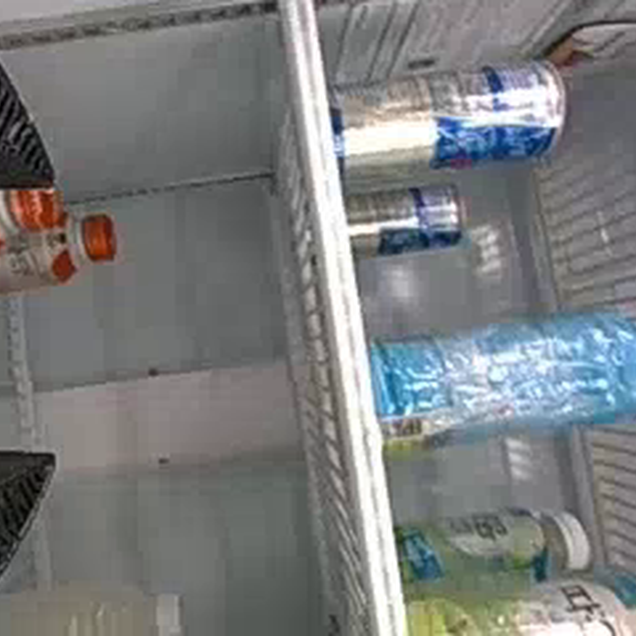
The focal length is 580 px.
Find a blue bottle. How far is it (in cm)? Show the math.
Location: (560, 372)
Endpoints: (536, 321), (551, 429)
Span in pixels = sqrt((551 - 536)**2 + (429 - 321)**2) = 109 px
Physical span ~ 5.8 cm
Distance from the camera = focal length * physical span / span in pixels = 580 * 5.8 / 109 = 30.9 cm
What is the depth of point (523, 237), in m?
0.615
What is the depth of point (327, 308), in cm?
25.9
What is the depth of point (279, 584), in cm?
59.1
